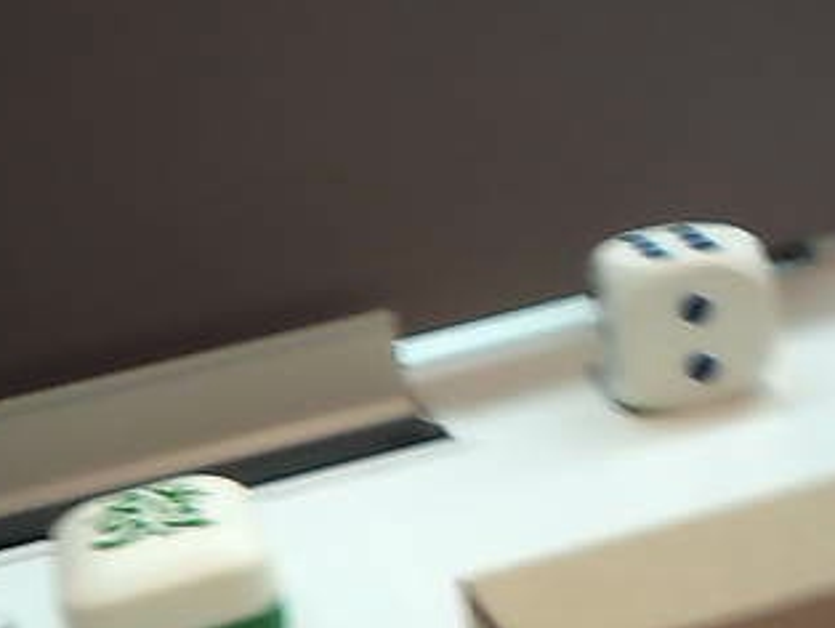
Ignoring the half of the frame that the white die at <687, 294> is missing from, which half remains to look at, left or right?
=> right
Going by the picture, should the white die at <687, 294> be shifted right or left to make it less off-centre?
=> left
